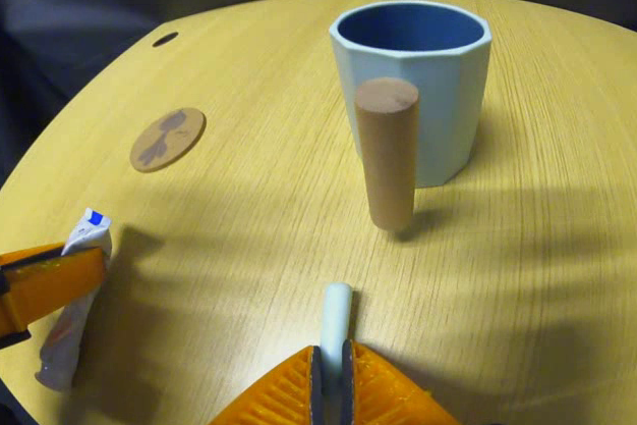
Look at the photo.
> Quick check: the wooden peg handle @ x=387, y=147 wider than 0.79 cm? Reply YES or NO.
YES
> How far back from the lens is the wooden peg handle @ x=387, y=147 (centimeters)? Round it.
11 cm
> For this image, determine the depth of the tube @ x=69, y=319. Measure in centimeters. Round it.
15 cm
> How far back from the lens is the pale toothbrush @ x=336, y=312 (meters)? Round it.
0.15 m
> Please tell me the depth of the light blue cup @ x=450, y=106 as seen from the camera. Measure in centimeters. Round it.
13 cm
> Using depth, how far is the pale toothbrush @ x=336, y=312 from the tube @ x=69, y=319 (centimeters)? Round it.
18 cm
